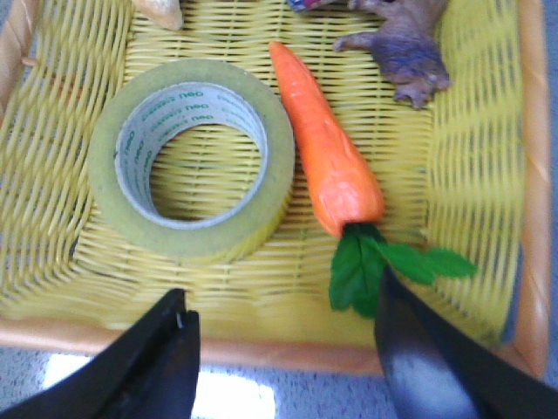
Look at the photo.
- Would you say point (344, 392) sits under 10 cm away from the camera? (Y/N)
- N
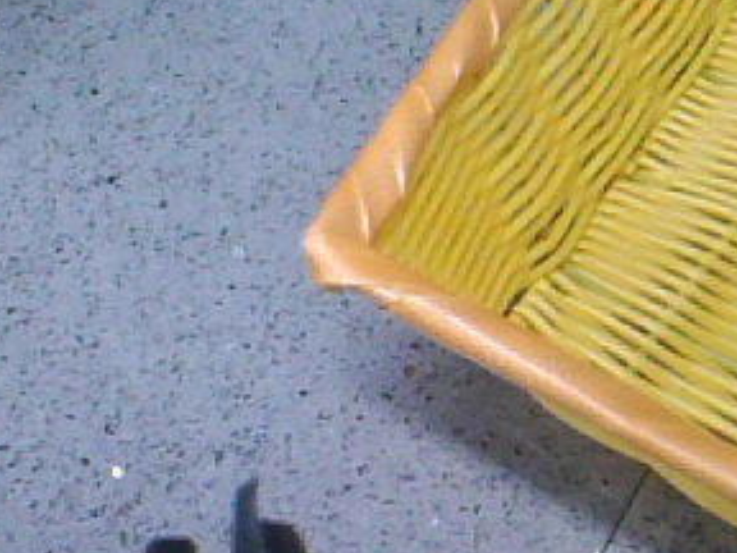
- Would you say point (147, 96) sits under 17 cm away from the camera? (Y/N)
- N
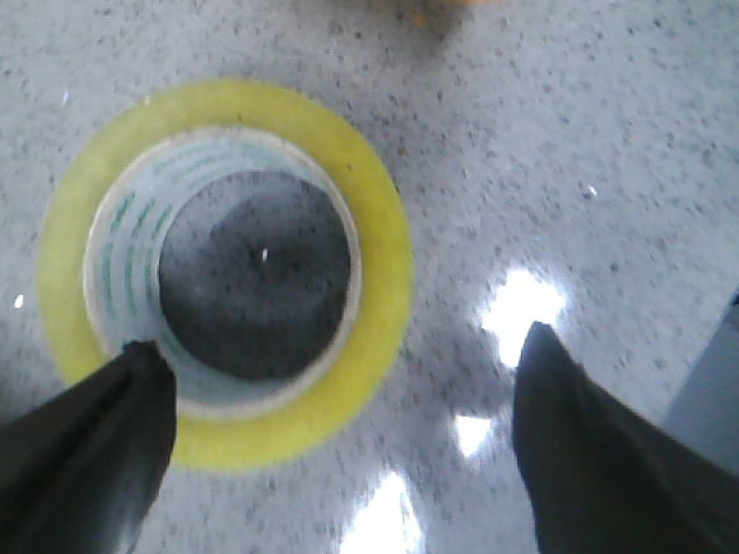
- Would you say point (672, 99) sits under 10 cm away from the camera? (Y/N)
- N
